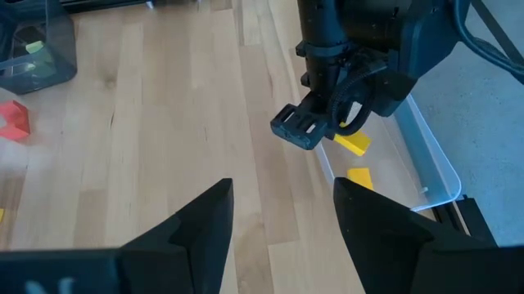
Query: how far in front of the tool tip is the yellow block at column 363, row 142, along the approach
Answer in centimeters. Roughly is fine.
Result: The yellow block at column 363, row 142 is 25 cm ahead.
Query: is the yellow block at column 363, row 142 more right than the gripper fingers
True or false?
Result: true
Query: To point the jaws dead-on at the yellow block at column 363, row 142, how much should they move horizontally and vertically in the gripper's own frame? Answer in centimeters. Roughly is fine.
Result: Move the gripper 13 cm right and 7 cm down.
